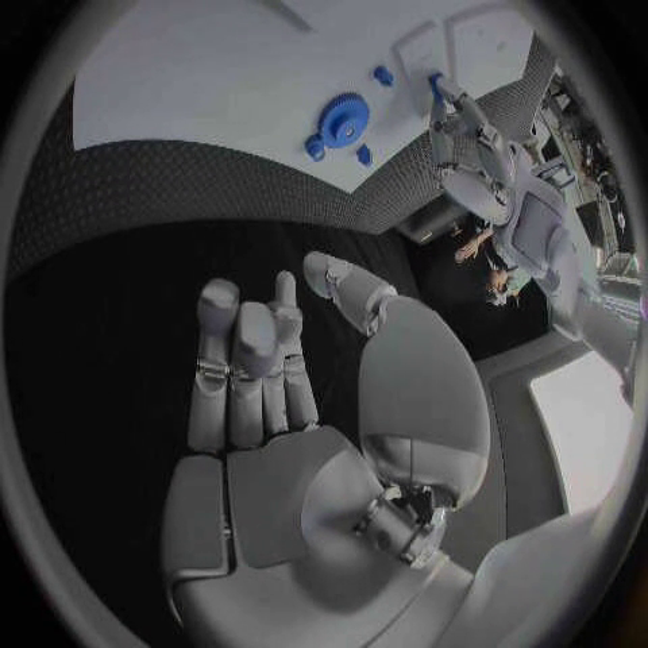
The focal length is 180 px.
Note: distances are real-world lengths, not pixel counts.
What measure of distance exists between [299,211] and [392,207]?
0.337 m

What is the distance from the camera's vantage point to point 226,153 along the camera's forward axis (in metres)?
0.138

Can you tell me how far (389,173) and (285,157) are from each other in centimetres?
23.6

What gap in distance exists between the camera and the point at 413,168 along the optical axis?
1.019 ft

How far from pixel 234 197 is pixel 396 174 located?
32.1cm

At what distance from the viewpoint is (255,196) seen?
0.728ft

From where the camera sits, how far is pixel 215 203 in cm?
19.1

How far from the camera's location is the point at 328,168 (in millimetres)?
231

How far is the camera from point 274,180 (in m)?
0.212

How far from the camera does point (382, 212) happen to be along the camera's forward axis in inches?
19.98

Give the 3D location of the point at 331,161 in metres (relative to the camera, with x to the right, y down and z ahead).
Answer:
(0.018, -0.183, 0.219)

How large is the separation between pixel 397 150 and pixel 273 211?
0.751 ft

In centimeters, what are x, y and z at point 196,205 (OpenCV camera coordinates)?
(-14.8, -11.4, 17.5)

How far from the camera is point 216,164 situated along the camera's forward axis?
14.3 centimetres

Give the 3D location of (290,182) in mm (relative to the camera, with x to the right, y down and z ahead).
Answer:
(-40, -162, 232)

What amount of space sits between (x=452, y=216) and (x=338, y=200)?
1546 millimetres

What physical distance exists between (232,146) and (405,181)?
394 millimetres

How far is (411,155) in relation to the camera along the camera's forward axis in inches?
10.47
